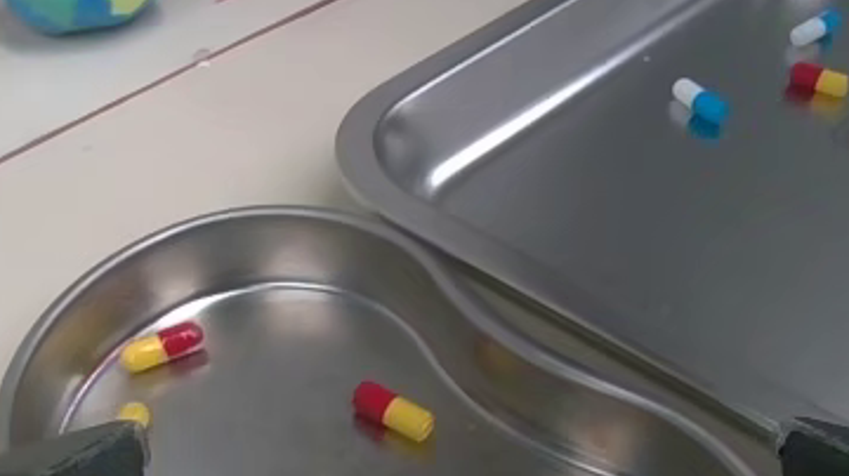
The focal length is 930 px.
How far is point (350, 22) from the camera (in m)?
0.349
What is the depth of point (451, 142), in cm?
28.3
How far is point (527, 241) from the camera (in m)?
0.258
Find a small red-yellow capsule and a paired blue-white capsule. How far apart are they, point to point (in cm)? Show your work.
Small red-yellow capsule: pixel (387, 411), depth ~ 21.1 cm
Paired blue-white capsule: pixel (701, 104), depth ~ 29.8 cm
Gap across the image ~ 14.0 cm
Depth gap = 29.8 - 21.1 = 8.7 cm
Total distance = sqrt(gap across the image**2 + depth gap**2) = sqrt(14.0**2 + 8.7**2) = 16.5 cm
